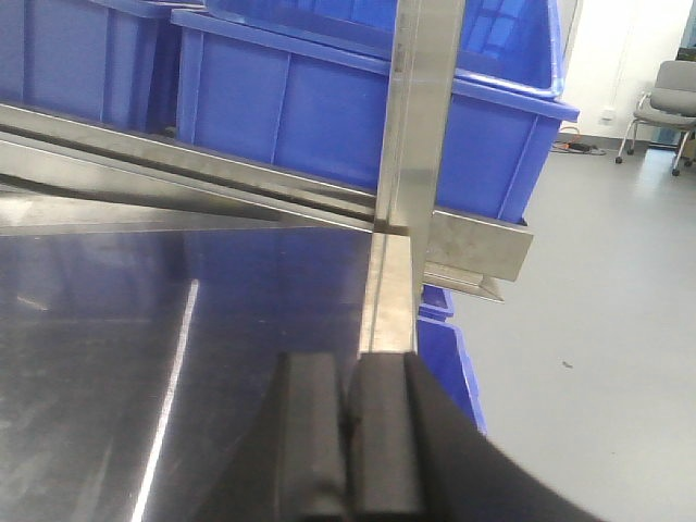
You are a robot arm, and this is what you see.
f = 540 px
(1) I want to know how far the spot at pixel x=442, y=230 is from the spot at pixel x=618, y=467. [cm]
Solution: Approx. 110.8 centimetres
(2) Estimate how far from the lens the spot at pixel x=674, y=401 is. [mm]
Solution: Approx. 1681 millimetres
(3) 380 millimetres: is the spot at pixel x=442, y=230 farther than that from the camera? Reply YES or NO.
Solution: YES
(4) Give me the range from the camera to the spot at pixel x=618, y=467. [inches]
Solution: Approx. 54.6 inches
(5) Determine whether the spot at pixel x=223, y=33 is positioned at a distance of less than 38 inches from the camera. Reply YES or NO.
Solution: YES
